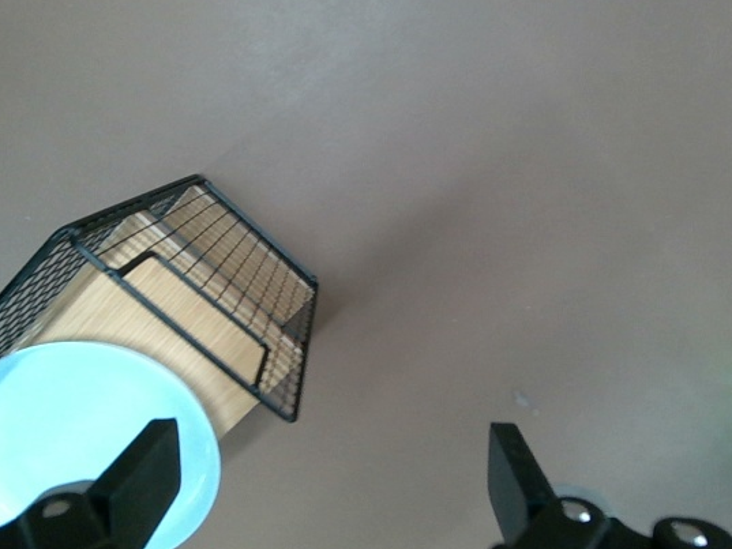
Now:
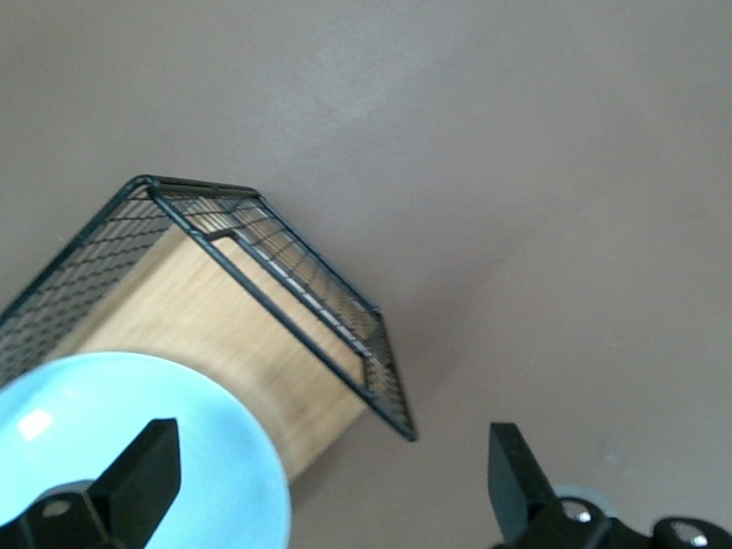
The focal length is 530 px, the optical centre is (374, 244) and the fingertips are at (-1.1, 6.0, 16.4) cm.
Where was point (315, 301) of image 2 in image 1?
[233, 299]
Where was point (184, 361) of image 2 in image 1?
[129, 344]
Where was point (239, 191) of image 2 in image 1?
[179, 186]
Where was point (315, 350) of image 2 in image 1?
[213, 360]
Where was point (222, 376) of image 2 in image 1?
[162, 356]
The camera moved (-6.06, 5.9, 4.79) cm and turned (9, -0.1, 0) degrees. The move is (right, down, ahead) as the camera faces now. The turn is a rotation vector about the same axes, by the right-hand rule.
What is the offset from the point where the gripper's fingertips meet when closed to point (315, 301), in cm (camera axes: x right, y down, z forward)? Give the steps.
In image 1: (233, 299)
Lens distortion: small
With the camera's turn undone = (233, 299) rotated by (-9, 0.1, 0) degrees = (230, 385)
Parallax in x = 230 − 315 = -85 px
Pixels from centre = 230 − 374 = -144 px
Depth = (focal length × move right − pixels from centre × move ahead) ÷ parallax = (530 × (-6.06) − (-144) × 4.79) ÷ (-85) = (-3211.8 − (-689.76)) ÷ (-85) = -2522.04 ÷ (-85) = 29.7 cm
Right of the camera = (x − centre x) × depth ÷ focal length = (315 − 374) × 29.7 ÷ 530 = -3.3 cm
Down from the camera = (y − centre y) × depth ÷ focal length = (301 − 244) × 29.7 ÷ 530 = 3.2 cm
Offset = (right, down, depth) − fingertips = (-3.3, 3.2, 29.7) − (-1.1, 6.0, 16.4) = (-2.2, -2.8, 13.3) cm
Would the fingertips close on that exact spot? no
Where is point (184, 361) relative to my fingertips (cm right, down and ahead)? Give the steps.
In image 1: (129, 344)
Lens distortion: small
With the camera's turn undone = (129, 344) rotated by (-9, 0.1, 0) degrees = (119, 433)
Parallax in y = 433 − 361 = 72 px
Pixels from centre = 433 − 244 = 189 px
Depth = (focal length × move down − pixels from centre × move ahead) ÷ parallax = (530 × 5.9 − 189 × 4.79) ÷ 72 = (3127 − 905.31) ÷ 72 = 2221.69 ÷ 72 = 30.9 cm
Right of the camera = (x − centre x) × depth ÷ focal length = (184 − 374) × 30.9 ÷ 530 = -11.1 cm
Down from the camera = (y − centre y) × depth ÷ focal length = (361 − 244) × 30.9 ÷ 530 = 6.8 cm
Offset = (right, down, depth) − fingertips = (-11.1, 6.8, 30.9) − (-1.1, 6.0, 16.4) = (-10.0, 0.8, 14.5) cm
Would the fingertips close on that exact spot? no
